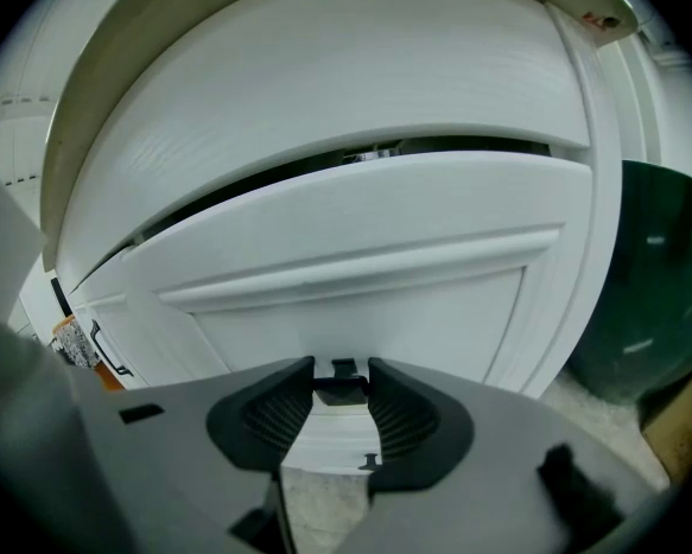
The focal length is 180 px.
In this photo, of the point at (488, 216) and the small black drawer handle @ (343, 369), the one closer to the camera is the point at (488, 216).
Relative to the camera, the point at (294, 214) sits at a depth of 66 mm.
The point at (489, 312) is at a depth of 84 mm.
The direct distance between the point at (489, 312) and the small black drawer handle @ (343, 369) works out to 91 mm.
